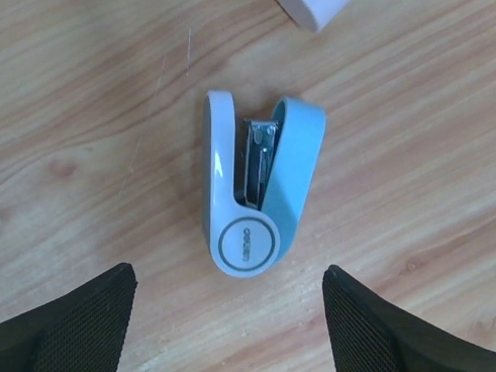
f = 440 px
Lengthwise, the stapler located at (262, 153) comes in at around 2 in.
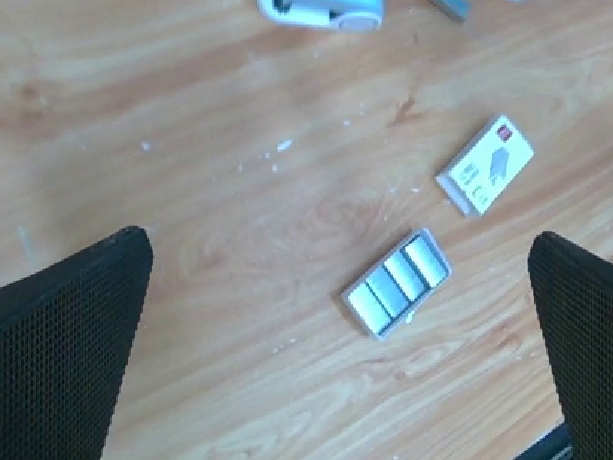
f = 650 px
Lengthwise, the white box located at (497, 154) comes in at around 2 in.
